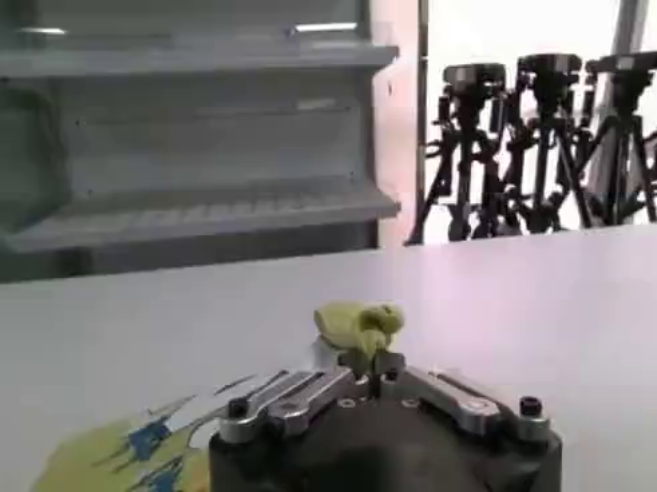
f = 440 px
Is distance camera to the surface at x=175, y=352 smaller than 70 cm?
Yes.
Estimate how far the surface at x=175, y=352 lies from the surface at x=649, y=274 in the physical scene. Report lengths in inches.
I get 20.5 in.
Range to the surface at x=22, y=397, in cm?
Estimated at 34.4 cm.
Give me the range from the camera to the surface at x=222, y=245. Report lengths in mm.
It's 1402 mm away.
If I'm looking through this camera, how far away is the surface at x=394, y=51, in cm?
Looks like 100.3 cm.
